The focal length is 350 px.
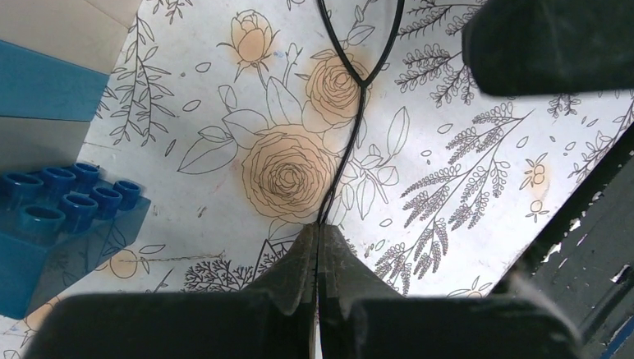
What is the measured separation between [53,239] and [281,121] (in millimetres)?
85

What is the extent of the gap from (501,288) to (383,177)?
0.261ft

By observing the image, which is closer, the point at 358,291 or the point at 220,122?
the point at 358,291

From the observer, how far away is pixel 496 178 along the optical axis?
155mm

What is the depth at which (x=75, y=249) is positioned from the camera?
0.311 ft

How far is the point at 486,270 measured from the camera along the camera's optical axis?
0.160 meters

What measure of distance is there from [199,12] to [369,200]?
0.100 metres

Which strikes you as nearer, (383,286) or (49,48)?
(383,286)

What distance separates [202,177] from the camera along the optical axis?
0.145 m

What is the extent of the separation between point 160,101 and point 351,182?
8.3cm

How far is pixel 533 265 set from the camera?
16.1cm

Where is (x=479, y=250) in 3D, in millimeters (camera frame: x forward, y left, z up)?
(158, -75, -32)

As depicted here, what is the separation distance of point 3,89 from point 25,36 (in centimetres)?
1.5

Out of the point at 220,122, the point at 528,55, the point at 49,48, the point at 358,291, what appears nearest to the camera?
the point at 528,55

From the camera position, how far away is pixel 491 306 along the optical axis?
1.26 inches

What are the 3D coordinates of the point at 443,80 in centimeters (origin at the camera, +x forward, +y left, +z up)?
(14.7, -5.3, 4.1)

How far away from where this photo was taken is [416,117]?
148mm

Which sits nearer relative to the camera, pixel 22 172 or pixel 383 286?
pixel 383 286

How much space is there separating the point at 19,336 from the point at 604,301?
26.7cm

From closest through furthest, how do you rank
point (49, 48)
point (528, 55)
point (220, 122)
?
point (528, 55)
point (49, 48)
point (220, 122)

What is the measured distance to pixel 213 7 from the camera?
137 mm

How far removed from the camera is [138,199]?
0.141 metres

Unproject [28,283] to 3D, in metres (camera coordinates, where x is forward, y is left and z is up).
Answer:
(0.083, 0.067, -0.024)
